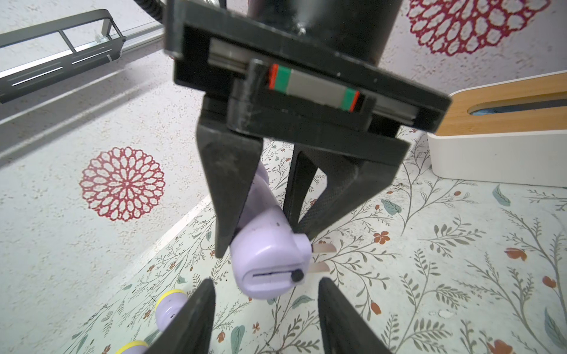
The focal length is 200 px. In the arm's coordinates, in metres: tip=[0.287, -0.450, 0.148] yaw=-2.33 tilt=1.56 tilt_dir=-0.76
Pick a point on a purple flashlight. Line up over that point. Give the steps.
Purple flashlight: pixel (267, 260)
Where the gripper would land: (270, 287)
Offset right in the picture ~ 0.007 m
Offset up in the picture ~ 0.000 m
Picture right, in the arm's axes = (cos(yaw), sin(yaw)) = (cos(-2.33), sin(-2.33)) = (-0.688, -0.725)
Picture up, in the arm's axes = (-sin(yaw), cos(yaw)) = (0.725, -0.688)
Move = offset right * picture right + offset up * picture up = 0.007 * (-0.688, -0.725) + 0.000 * (0.725, -0.688) = (-0.005, -0.005) m
New position = tip + move = (0.287, -0.450) + (-0.005, -0.005) = (0.282, -0.455) m
Length of the move = sqrt((-0.005)**2 + (-0.005)**2) = 0.007 m
Lined up already (within 0.02 m)? 0.007 < 0.02, so yes
